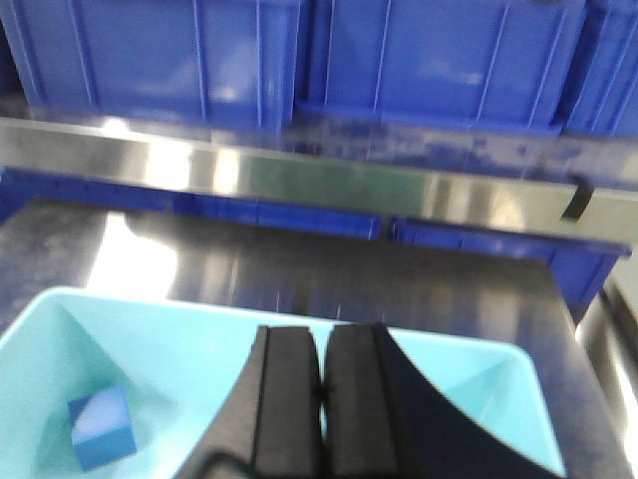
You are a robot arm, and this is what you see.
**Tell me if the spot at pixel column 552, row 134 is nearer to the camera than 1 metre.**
Yes

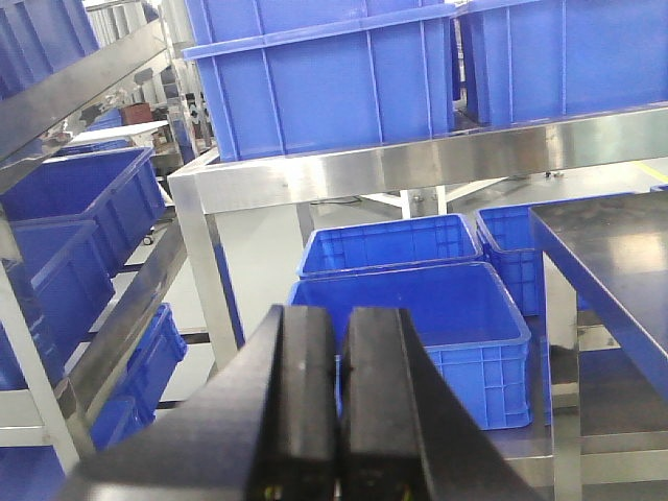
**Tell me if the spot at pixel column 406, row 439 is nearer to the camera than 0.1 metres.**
Yes

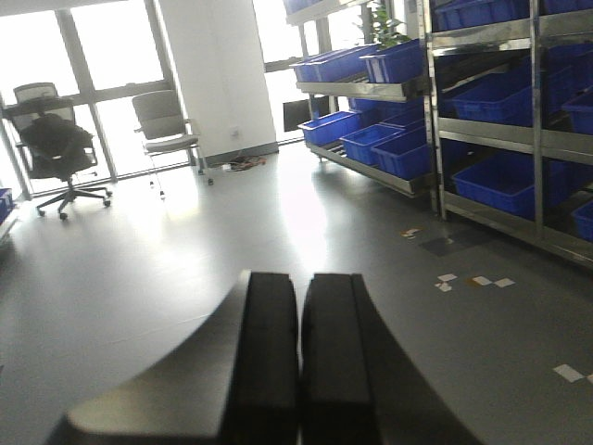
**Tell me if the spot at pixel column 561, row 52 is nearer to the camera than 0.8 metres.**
No

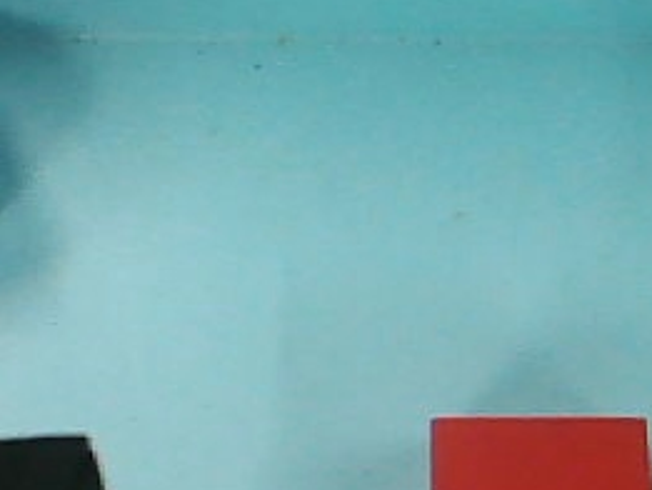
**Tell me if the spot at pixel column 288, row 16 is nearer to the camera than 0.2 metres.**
No

